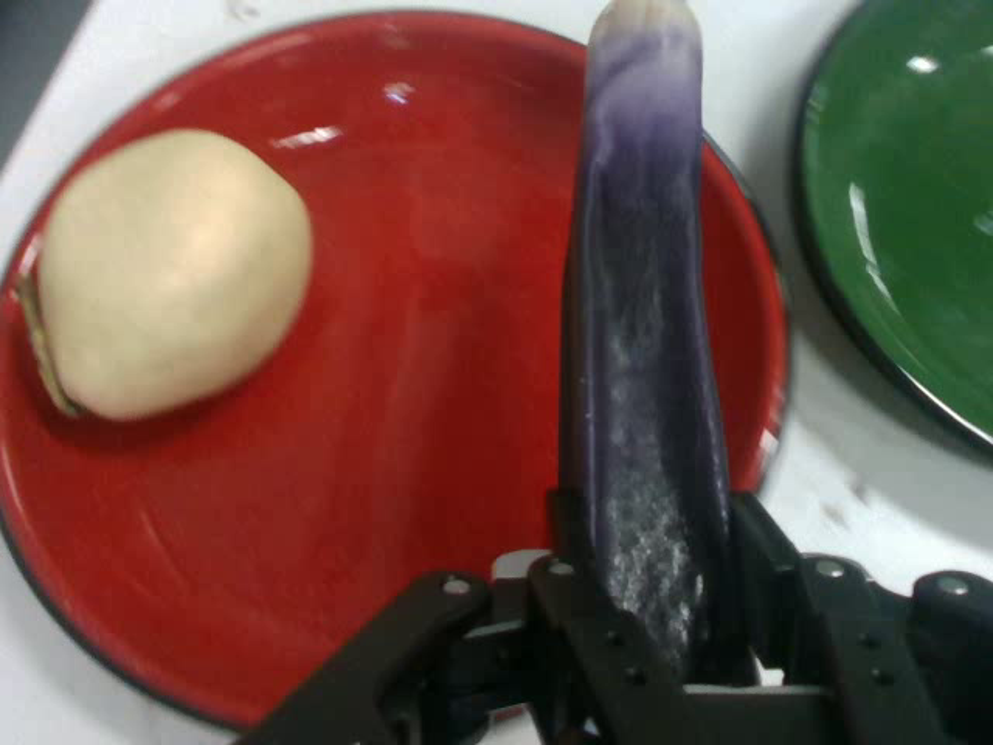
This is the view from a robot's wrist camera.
[request] Edge to edge, how wide is the potato?
1: 5.9 cm
2: 8.6 cm
[reply] 2
[request] How far is the potato at column 168, row 292 located from the eggplant at column 641, row 357?
1: 9.2 cm
2: 6.0 cm
3: 14.1 cm
[reply] 3
[request] Find the distance between the eggplant and the camera.
1: 29.2 cm
2: 18.7 cm
[reply] 2
[request] Can you see whether the potato or the red plate is farther from the camera?
1: the red plate
2: the potato
[reply] 1
